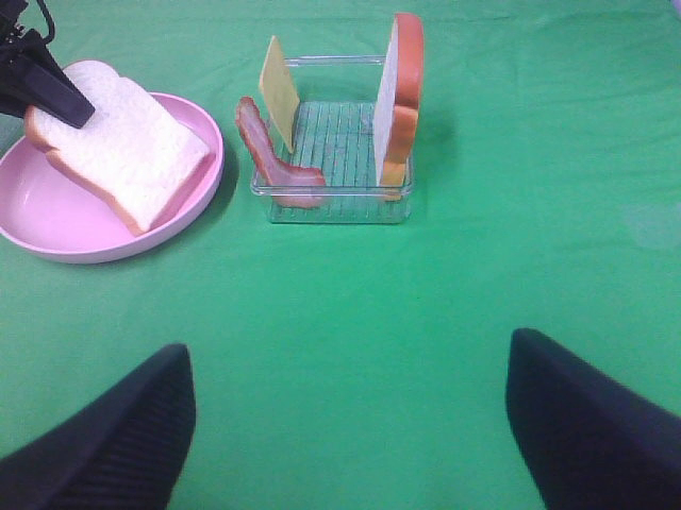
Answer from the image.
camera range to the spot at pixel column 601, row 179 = 478 millimetres
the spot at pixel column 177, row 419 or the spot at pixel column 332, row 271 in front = the spot at pixel column 177, row 419
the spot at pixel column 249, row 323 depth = 403 millimetres
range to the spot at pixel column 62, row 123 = 433 millimetres
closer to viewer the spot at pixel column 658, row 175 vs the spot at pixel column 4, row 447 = the spot at pixel column 4, row 447
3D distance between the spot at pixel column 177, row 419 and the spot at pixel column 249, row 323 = 299 millimetres
